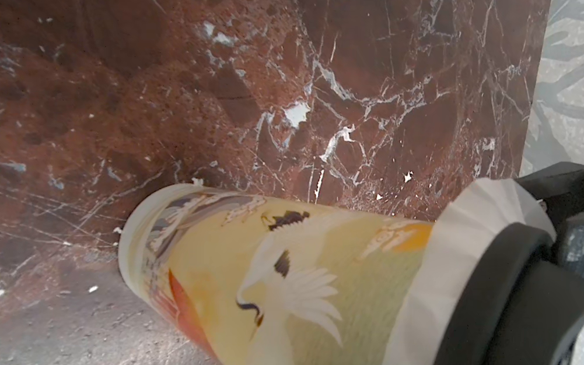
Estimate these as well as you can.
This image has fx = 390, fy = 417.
Say which is more distant from the camera: the spot at (489, 94) or the spot at (355, 332).
Answer:
The spot at (489, 94)
How far does the spot at (517, 5) lie from the point of view of this shot?
Answer:
Roughly 52.0 centimetres
How far does the camera sit from the spot at (171, 84)?
Answer:
Roughly 21.2 centimetres
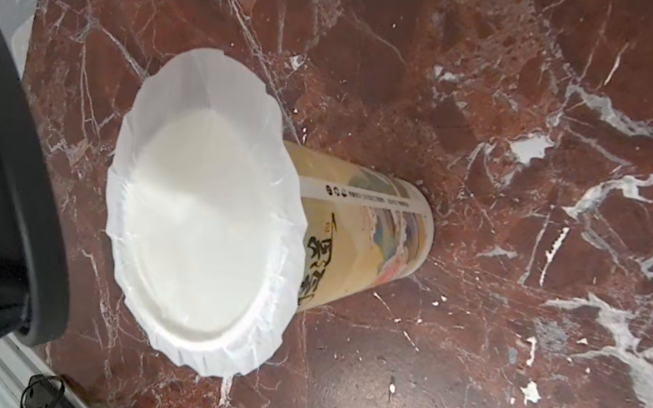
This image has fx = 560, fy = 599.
Say which is more distant from the camera: the spot at (557, 391) or the spot at (4, 289).
Answer:
The spot at (557, 391)
How far does the spot at (209, 1) lie from the point of view of this shot?
Answer:
Roughly 45.4 centimetres
How far does the camera sit from the spot at (619, 380)?
Answer:
Roughly 29.1 centimetres
